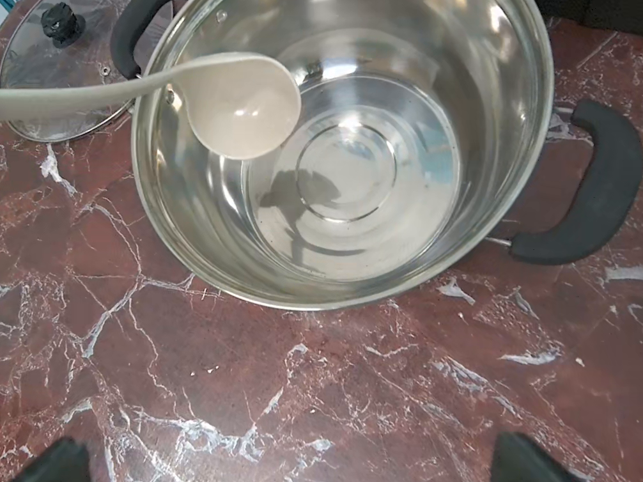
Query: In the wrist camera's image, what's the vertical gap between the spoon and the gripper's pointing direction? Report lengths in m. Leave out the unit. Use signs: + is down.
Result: -0.020
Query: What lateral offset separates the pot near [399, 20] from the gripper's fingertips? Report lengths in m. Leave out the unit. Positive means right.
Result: 0.085
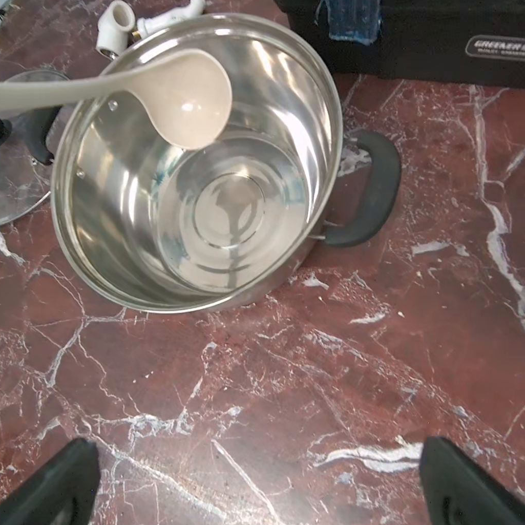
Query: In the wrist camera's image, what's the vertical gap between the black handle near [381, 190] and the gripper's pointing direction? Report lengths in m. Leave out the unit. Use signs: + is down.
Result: -0.023
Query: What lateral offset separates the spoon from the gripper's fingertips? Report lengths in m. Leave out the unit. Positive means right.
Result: -0.069
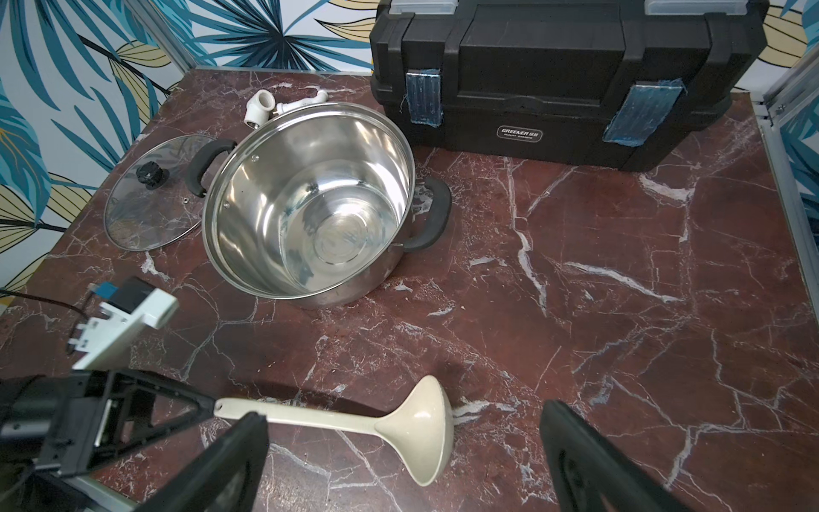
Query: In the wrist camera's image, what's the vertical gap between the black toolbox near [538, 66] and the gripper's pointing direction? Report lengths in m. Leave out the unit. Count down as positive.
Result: -0.117
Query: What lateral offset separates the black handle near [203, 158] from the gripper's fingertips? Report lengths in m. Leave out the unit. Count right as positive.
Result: -0.263
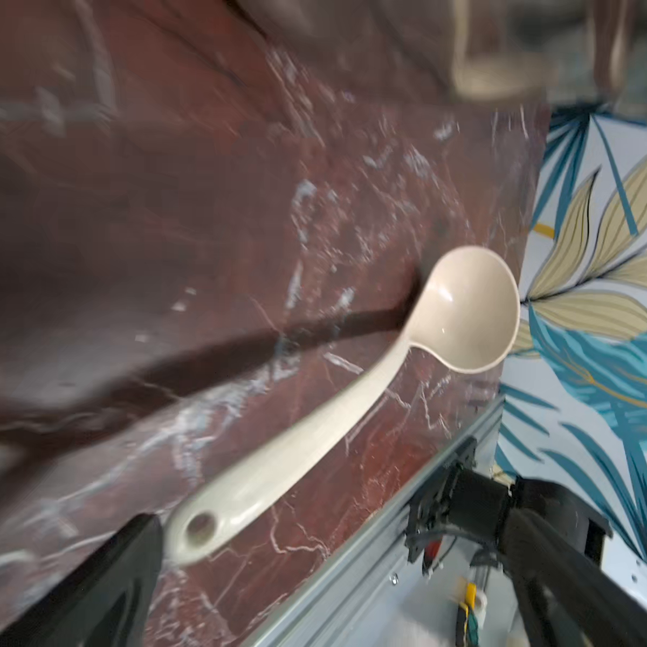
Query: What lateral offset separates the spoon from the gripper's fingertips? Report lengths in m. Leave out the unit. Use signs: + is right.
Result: 0.103
